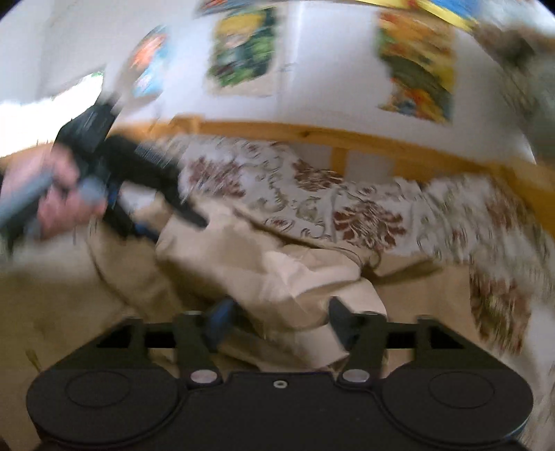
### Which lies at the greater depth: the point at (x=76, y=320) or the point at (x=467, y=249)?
the point at (x=467, y=249)

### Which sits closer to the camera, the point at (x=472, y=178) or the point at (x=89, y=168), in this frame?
the point at (x=89, y=168)

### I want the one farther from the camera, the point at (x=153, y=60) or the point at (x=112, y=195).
the point at (x=153, y=60)

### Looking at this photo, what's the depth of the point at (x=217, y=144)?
around 66.4 centimeters

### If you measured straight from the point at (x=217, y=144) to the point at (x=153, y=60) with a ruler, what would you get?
around 49.7 centimeters

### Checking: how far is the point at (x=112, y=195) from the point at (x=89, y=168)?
around 4.6 centimeters

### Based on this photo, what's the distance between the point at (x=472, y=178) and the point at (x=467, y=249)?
around 27.2 centimeters

